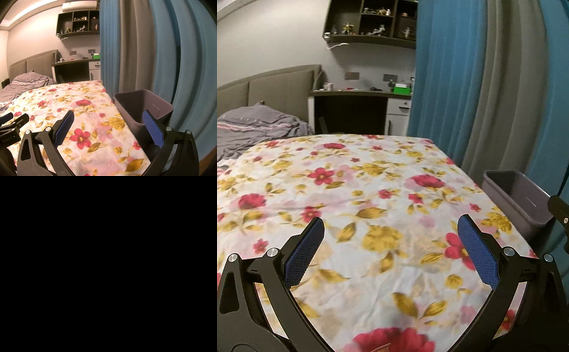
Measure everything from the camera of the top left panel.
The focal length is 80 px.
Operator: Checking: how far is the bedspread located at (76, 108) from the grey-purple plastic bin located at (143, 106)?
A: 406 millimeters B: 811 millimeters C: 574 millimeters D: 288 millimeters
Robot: A
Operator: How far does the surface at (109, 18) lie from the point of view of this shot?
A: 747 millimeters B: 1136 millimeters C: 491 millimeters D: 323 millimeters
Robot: A
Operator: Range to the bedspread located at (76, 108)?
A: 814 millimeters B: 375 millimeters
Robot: B
